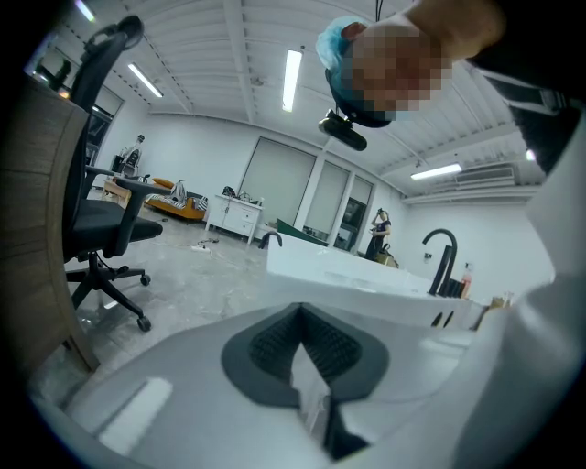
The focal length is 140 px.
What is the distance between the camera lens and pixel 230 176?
286.2 cm

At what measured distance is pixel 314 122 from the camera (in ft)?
7.74

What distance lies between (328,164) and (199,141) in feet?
10.86

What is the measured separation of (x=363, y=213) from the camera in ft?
11.69

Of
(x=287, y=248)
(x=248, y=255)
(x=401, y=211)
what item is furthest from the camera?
(x=401, y=211)

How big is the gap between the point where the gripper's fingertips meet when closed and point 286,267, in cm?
11.8

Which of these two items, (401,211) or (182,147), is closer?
(182,147)

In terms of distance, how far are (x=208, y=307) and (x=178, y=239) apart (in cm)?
130.2

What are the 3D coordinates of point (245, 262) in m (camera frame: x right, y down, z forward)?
(-0.603, 0.351, 1.620)

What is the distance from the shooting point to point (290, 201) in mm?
3226

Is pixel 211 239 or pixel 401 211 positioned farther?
pixel 401 211

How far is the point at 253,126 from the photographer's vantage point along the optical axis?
2.79 meters

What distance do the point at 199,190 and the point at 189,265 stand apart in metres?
2.53

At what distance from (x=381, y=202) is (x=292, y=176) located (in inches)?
99.38

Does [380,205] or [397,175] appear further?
[380,205]

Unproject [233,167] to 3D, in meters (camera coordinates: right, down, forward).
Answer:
(-1.431, -1.553, 2.845)

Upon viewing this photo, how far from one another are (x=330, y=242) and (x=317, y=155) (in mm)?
2220

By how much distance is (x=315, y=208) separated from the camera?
3321 mm

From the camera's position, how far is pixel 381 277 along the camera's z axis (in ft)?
3.35

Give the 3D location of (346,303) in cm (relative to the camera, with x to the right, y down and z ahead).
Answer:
(9.3, 12.6, 22.4)

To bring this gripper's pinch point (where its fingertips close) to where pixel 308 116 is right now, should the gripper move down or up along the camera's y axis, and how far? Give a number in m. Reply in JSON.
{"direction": "up", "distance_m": 2.393}

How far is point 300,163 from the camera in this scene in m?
3.15

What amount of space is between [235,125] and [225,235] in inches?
107.51

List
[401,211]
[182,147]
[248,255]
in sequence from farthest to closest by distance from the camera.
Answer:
[401,211]
[182,147]
[248,255]

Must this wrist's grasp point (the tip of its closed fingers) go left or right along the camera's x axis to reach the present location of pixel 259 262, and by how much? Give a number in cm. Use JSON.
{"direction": "left", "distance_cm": 47.7}

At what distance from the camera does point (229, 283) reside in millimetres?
1025

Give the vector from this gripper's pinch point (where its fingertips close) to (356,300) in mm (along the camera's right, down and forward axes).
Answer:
(106, 70, 116)
